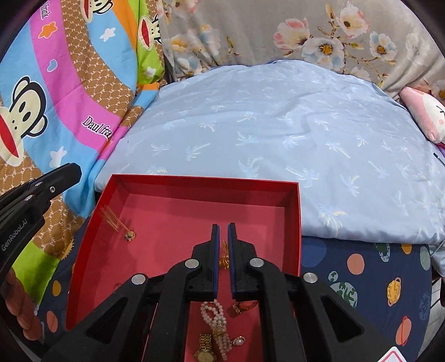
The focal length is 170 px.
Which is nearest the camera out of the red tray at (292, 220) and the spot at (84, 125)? the red tray at (292, 220)
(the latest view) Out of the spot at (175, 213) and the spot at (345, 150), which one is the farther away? the spot at (345, 150)
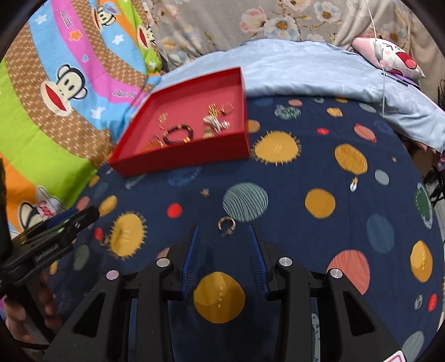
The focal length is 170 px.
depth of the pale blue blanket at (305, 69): roughly 0.388 m
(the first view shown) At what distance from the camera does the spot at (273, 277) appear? roughly 0.062 m
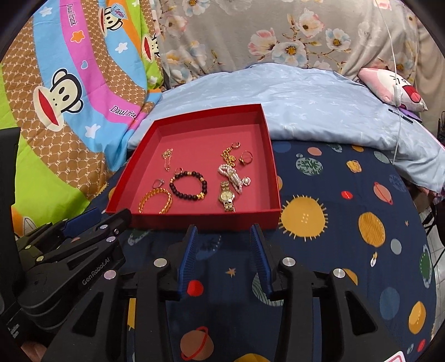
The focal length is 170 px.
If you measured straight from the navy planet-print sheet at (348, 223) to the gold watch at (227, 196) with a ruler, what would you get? roughly 0.175 m
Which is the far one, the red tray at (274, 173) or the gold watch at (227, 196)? the gold watch
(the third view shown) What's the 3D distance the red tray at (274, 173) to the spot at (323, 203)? roughly 0.091 m
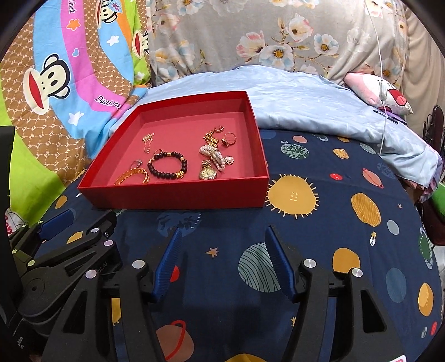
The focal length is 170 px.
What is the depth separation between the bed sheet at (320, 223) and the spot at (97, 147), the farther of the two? roughly 0.192 m
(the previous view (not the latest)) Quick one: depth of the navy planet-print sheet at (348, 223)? roughly 0.184 m
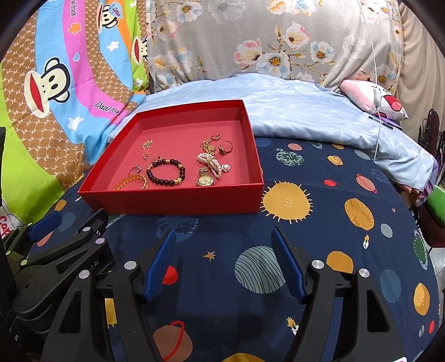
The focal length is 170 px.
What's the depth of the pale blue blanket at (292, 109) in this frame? roughly 0.459 m
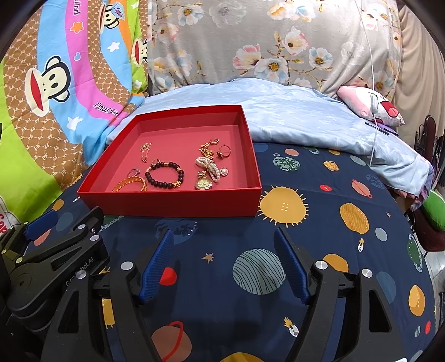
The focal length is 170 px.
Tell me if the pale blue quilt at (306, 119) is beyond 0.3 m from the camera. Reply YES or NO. YES
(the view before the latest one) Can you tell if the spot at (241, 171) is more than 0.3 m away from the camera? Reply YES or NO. NO
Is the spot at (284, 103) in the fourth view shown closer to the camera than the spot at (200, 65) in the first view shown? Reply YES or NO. YES
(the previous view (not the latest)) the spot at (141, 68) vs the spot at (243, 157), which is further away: the spot at (141, 68)
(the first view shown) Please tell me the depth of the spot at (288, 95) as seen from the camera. roughly 0.449 m
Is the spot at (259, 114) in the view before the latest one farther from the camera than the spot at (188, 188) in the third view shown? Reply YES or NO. YES
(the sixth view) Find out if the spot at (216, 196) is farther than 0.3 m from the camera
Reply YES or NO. NO
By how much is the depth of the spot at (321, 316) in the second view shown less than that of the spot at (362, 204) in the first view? 0.124 m
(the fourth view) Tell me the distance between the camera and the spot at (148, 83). roughly 0.806 m
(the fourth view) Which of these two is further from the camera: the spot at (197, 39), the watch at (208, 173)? the spot at (197, 39)
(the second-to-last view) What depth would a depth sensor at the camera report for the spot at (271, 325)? roughly 0.100 m
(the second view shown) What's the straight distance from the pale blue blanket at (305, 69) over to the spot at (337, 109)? roughly 0.228 m
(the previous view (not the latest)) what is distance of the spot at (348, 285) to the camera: roughly 0.057 m
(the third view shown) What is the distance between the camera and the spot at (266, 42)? roughly 0.723 m
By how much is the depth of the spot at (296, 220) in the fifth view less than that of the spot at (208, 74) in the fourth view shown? 0.696 m
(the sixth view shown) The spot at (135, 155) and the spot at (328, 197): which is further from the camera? the spot at (135, 155)
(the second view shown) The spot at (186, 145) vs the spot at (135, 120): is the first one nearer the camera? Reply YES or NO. YES
